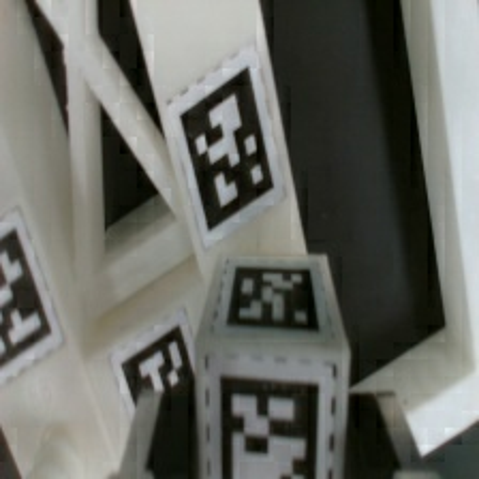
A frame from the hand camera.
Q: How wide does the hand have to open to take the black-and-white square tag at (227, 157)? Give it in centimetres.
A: Something like 3.7 centimetres.
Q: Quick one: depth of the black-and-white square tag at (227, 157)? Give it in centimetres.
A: Approximately 13.6 centimetres.
